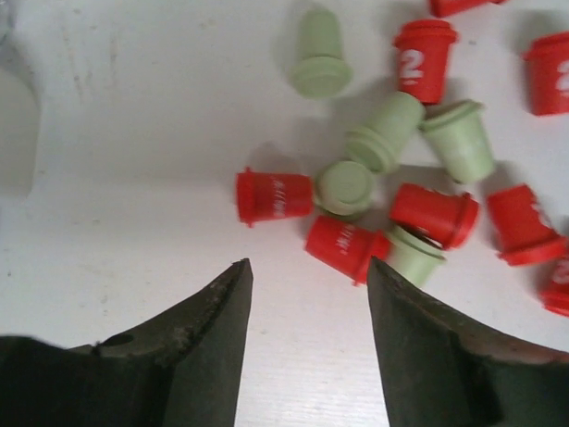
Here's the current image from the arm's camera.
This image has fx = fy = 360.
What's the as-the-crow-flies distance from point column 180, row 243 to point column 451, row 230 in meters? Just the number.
0.164
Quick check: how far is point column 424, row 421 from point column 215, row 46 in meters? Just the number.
0.231
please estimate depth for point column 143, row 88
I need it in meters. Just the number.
0.236
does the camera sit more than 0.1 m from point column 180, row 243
yep
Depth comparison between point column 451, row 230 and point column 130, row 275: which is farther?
point column 130, row 275
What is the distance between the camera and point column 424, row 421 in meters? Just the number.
0.079
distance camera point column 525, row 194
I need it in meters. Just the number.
0.204
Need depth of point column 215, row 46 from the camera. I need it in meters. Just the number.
0.234
